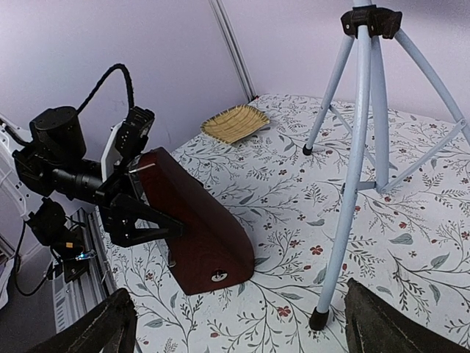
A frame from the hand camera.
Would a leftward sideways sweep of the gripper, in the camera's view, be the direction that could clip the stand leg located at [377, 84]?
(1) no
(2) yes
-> 1
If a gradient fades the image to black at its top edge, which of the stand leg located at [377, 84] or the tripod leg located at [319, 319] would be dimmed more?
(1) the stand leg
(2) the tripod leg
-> 1
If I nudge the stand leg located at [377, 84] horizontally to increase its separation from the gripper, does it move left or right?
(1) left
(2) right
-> 2
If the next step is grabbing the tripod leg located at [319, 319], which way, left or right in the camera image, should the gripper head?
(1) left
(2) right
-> 2
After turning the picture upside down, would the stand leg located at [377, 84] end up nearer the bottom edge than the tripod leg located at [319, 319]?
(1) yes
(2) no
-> 1
